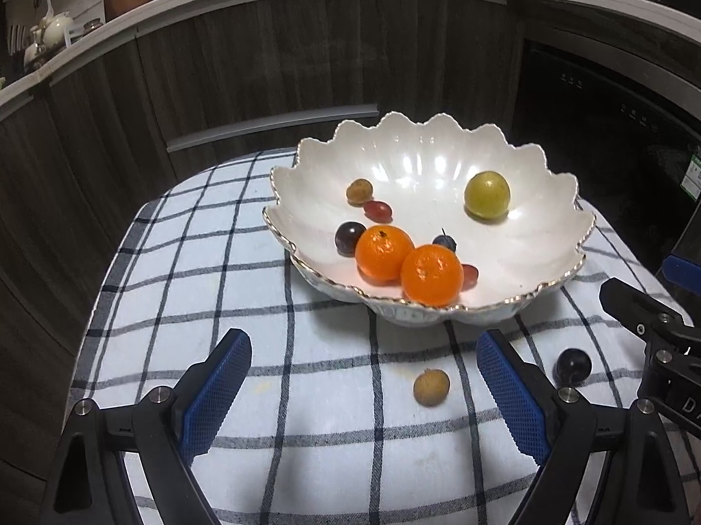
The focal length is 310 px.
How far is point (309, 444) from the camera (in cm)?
15.9
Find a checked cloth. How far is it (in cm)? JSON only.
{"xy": [324, 458], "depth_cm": 15.2}
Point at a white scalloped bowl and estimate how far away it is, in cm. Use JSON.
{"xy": [418, 168], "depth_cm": 35.2}
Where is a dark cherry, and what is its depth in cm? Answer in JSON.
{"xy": [349, 234], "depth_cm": 25.7}
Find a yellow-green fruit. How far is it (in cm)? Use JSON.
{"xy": [487, 195], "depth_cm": 27.3}
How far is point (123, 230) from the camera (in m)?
0.813
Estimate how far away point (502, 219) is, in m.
0.293
